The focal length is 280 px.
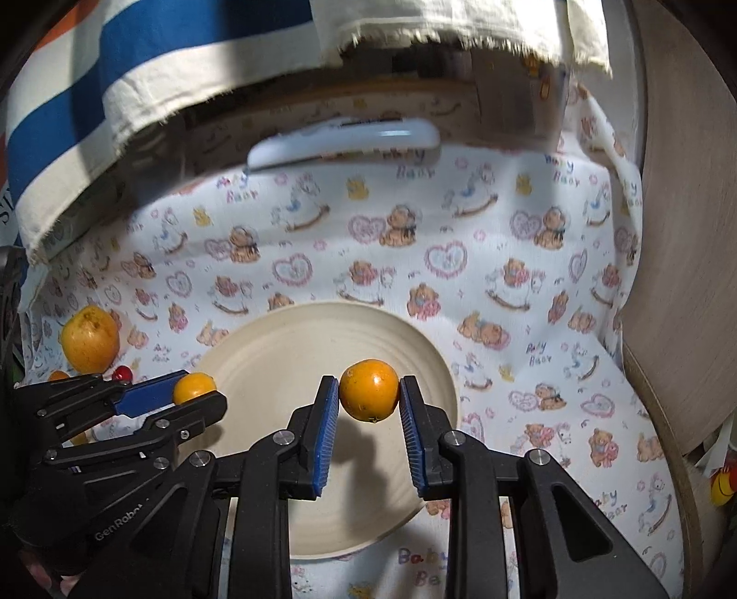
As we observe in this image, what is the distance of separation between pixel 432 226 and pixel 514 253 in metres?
0.073

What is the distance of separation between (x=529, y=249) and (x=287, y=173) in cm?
20.0

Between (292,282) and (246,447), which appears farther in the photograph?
(292,282)

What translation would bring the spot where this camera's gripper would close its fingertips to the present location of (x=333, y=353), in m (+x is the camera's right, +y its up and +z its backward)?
(-0.029, 0.003, -0.091)

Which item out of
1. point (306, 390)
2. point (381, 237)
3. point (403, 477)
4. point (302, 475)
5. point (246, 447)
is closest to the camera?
point (302, 475)

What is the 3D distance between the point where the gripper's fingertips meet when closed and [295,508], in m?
0.089

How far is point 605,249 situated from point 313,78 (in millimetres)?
372

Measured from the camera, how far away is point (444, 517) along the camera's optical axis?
0.405 ft

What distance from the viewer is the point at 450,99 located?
236mm

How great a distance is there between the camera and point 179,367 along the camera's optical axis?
22.9 cm

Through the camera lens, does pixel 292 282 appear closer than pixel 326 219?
No

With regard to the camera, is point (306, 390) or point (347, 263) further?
point (347, 263)

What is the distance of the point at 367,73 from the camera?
0.244 metres

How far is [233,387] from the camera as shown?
20.0 cm

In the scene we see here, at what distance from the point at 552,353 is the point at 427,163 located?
0.209 m

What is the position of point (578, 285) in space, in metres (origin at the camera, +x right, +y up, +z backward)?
(0.200, 0.024, -0.214)

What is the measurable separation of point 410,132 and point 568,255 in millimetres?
165

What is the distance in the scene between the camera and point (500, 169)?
0.583 ft

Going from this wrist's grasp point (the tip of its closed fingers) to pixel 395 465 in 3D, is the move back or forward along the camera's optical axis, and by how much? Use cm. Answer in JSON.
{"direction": "forward", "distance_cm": 1.9}

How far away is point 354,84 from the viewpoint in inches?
9.67

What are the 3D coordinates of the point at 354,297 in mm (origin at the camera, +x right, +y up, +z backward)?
(-13, 11, -253)

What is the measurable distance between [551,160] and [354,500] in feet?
0.909

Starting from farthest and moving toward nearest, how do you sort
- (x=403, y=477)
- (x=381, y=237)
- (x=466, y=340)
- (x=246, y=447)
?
(x=466, y=340)
(x=381, y=237)
(x=246, y=447)
(x=403, y=477)

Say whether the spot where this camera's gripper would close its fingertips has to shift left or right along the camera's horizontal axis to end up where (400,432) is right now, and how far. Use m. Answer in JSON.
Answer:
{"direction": "right", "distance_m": 0.019}

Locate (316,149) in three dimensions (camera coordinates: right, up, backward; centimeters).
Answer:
(-3.5, 10.9, -16.6)

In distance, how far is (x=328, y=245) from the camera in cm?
22.3

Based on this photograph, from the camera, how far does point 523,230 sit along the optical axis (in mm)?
200
